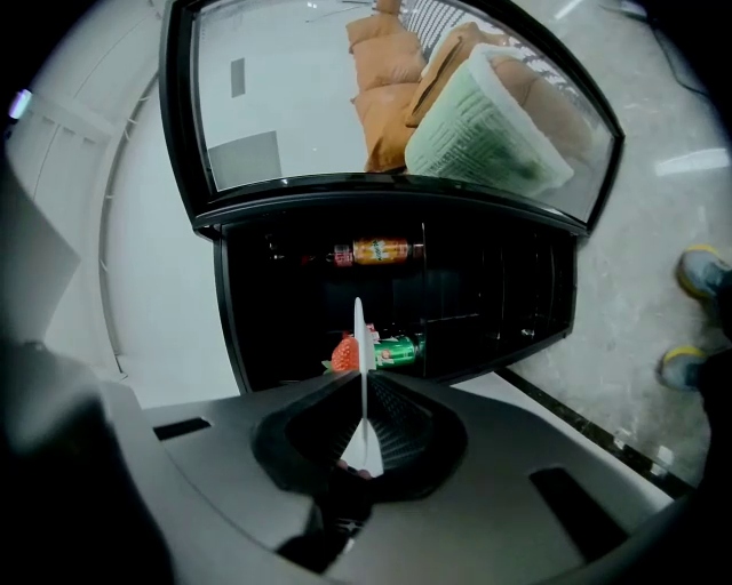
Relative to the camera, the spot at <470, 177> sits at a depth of 15.1 in.
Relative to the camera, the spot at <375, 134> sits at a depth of 19.2 in.
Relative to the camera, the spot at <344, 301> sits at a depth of 21.4 in.
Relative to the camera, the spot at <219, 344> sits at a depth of 23.1 in.
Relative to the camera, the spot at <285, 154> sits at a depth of 7.5 in.
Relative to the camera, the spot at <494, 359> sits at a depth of 13.6 in.
